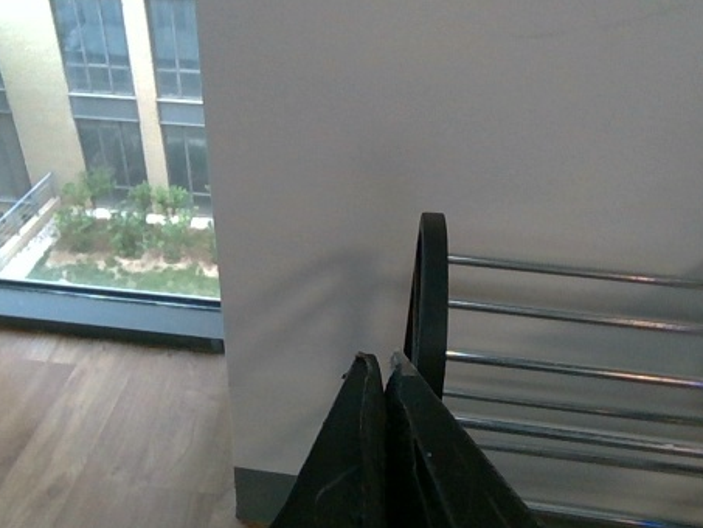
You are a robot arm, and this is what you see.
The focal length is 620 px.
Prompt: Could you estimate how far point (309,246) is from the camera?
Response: 55.3 cm

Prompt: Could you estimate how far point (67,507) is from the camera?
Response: 84.5 cm

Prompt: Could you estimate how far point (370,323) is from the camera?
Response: 59.5 cm

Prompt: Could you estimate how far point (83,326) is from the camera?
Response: 111.8 cm

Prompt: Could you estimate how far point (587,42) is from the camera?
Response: 43.3 cm

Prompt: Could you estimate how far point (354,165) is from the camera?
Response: 50.4 cm

